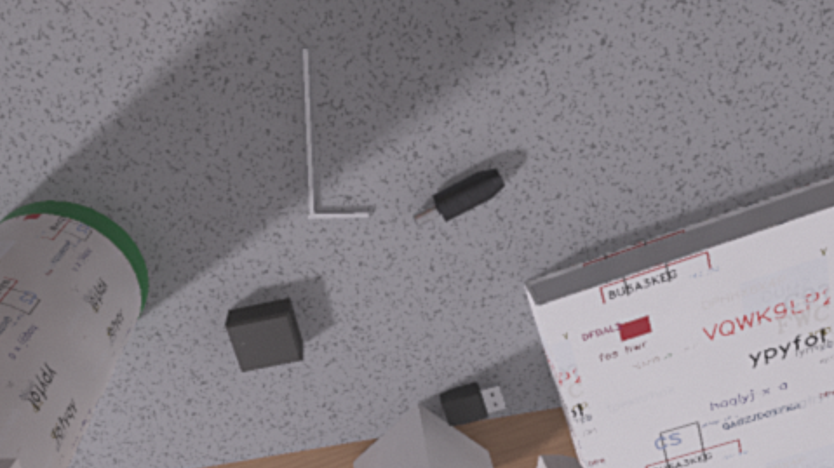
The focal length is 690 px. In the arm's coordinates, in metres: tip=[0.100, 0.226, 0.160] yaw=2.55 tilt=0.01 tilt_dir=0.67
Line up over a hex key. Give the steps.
Hex key: at (310, 148)
Spot straight below the gripper: (305, 188)
Error right in the picture ~ 0.002 m
Error up in the picture ~ 0.018 m
Picture right, in the arm's axes = (cos(yaw), sin(yaw)) = (cos(2.55), sin(2.55)) = (-0.830, 0.558)
Picture up, in the arm's axes = (-sin(yaw), cos(yaw)) = (-0.558, -0.830)
Move = error right * picture right + error up * picture up = 0.002 * (-0.830, 0.558) + 0.018 * (-0.558, -0.830) = (-0.012, -0.014) m
Target = tip + move = (0.100, 0.226) + (-0.012, -0.014) = (0.088, 0.212) m
Length of the move = sqrt((-0.012)**2 + (-0.014)**2) = 0.018 m
Lined up before the move (within 0.02 m)? 0.018 < 0.02, so yes
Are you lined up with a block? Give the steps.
Block: at (265, 334)
Spot straight below the gripper: (305, 188)
Error right in the picture ~ -0.018 m
Error up in the picture ~ -0.061 m
Picture right, in the arm's axes = (cos(yaw), sin(yaw)) = (cos(2.55), sin(2.55)) = (-0.830, 0.558)
Picture up, in the arm's axes = (-sin(yaw), cos(yaw)) = (-0.558, -0.830)
Move = error right * picture right + error up * picture up = -0.018 * (-0.830, 0.558) + (-0.061) * (-0.558, -0.830) = (0.049, 0.041) m
Target = tip + move = (0.100, 0.226) + (0.049, 0.041) = (0.149, 0.267) m
Length of the move = sqrt(0.049**2 + 0.041**2) = 0.064 m
Lined up (within 0.02 m)? 0.064 >= 0.02, so no
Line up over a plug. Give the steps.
Plug: at (462, 197)
Spot straight below the gripper: (305, 188)
Error right in the picture ~ 0.062 m
Error up in the picture ~ 0.001 m
Picture right, in the arm's axes = (cos(yaw), sin(yaw)) = (cos(2.55), sin(2.55)) = (-0.830, 0.558)
Picture up, in the arm's axes = (-sin(yaw), cos(yaw)) = (-0.558, -0.830)
Move = error right * picture right + error up * picture up = 0.062 * (-0.830, 0.558) + 0.001 * (-0.558, -0.830) = (-0.052, 0.034) m
Target = tip + move = (0.100, 0.226) + (-0.052, 0.034) = (0.048, 0.260) m
Length of the move = sqrt((-0.052)**2 + 0.034**2) = 0.062 m
Lined up before the move (within 0.02 m)? 0.062 >= 0.02, so no
